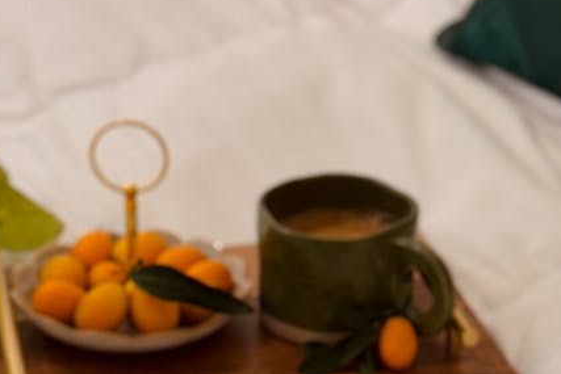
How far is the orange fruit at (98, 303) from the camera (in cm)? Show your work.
Edges: (76, 308), (127, 308)
Actual span ≈ 3.3 cm
Span in the image = 127 − 76 = 51 px
Focal length ≈ 1560 px
Depth = focal length × actual span / span in the image = 1560 × 3.3 / 51 = 100.9 cm
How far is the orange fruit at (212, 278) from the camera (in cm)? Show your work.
Edges: (201, 258), (201, 321)
Actual span ≈ 4.1 cm
Span in the image = 321 − 258 = 63 px
Depth = focal length × actual span / span in the image = 1560 × 4.1 / 63 = 101.5 cm
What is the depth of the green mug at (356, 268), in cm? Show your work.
Edges: (258, 272), (450, 273)
Actual span ≈ 12.6 cm
Span in the image = √((450 − 258)² + (273 − 272)²) = 192 px
Depth = focal length × actual span / span in the image = 1560 × 12.6 / 192 = 102.4 cm
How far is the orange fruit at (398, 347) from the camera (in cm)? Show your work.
Edges: (398, 316), (398, 372)
Actual span ≈ 3.6 cm
Span in the image = 372 − 316 = 56 px
Depth = focal length × actual span / span in the image = 1560 × 3.6 / 56 = 100.3 cm
